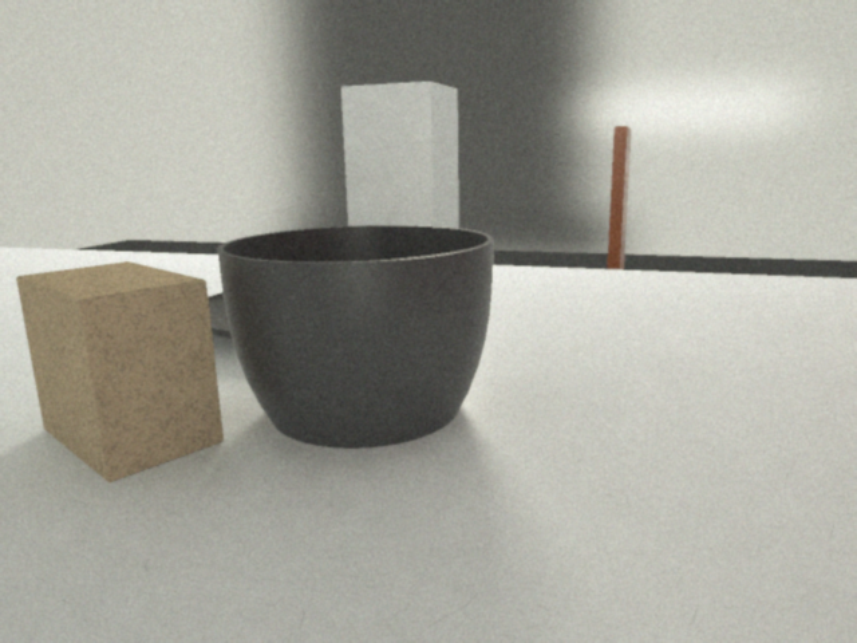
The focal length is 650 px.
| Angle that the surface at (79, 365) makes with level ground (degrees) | 90 |
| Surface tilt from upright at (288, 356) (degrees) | 9 |
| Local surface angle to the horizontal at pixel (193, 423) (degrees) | 90 |
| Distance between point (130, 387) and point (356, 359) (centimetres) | 9 |
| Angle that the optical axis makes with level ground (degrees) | 15 |
